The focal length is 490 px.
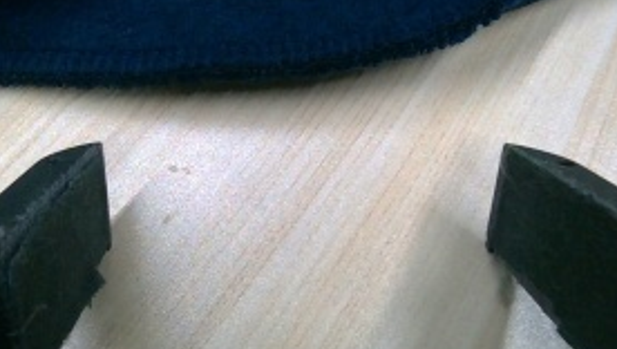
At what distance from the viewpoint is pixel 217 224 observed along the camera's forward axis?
0.107 meters

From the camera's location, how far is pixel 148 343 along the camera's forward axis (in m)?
0.095

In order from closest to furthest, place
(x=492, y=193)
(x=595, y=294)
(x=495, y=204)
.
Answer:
(x=595, y=294) < (x=495, y=204) < (x=492, y=193)

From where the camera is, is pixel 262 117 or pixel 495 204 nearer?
pixel 495 204

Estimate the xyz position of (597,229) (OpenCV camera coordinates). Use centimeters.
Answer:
(4.0, 0.8, 7.3)

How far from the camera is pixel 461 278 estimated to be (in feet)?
0.355

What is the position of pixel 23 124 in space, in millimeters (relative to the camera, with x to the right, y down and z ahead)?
(-69, -12, 111)

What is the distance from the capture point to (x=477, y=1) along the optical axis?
4.25 inches

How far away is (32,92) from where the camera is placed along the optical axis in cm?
11.0

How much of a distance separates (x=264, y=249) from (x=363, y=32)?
2.02 inches

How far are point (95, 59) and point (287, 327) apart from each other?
70 millimetres

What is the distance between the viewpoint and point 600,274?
0.073 metres

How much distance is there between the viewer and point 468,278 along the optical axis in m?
0.108

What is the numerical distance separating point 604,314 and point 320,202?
0.183ft

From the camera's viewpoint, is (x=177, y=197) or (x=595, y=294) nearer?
(x=595, y=294)

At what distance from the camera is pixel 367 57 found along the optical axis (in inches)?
4.15

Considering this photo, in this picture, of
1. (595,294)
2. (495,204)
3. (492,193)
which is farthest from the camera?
(492,193)

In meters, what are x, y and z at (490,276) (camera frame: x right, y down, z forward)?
(0.038, 0.021, 0.109)

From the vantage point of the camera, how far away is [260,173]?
11.3cm

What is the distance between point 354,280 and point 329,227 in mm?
12

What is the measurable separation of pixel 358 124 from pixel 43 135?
0.077 m

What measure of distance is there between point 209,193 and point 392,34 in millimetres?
53
